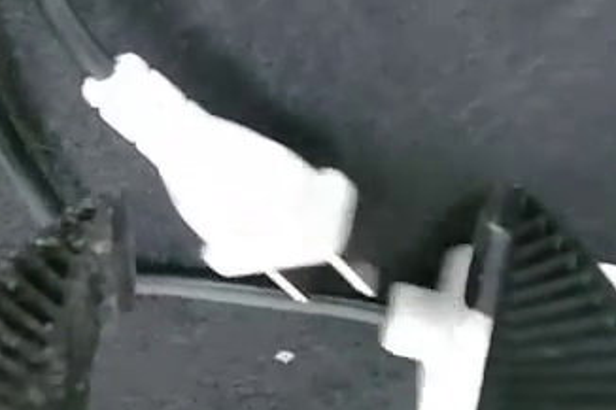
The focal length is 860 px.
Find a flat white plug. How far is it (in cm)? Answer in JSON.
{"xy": [222, 174], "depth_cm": 12.5}
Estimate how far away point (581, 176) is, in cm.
12.9
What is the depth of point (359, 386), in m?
0.155
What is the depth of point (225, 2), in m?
0.121
